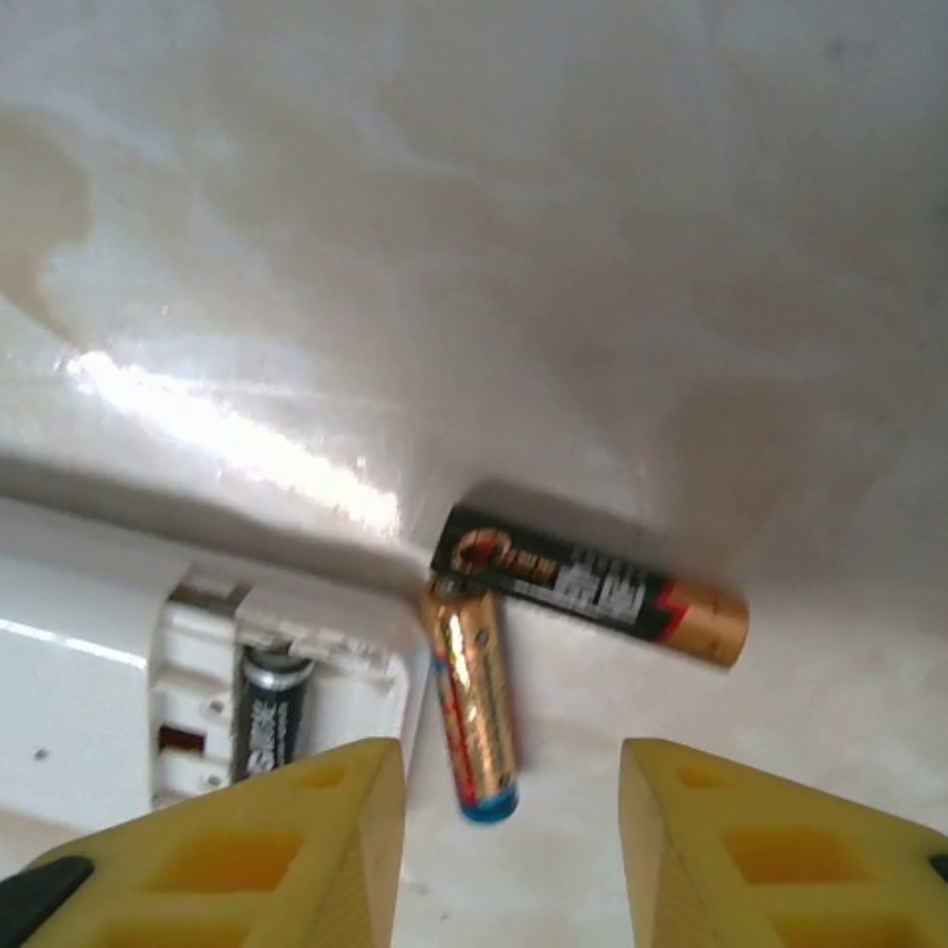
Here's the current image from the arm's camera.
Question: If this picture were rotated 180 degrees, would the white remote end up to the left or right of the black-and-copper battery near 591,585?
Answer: right

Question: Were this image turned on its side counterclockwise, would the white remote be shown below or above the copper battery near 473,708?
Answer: below

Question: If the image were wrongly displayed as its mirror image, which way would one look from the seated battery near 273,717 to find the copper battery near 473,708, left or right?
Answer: left

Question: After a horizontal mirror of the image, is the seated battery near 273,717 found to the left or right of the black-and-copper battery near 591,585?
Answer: right

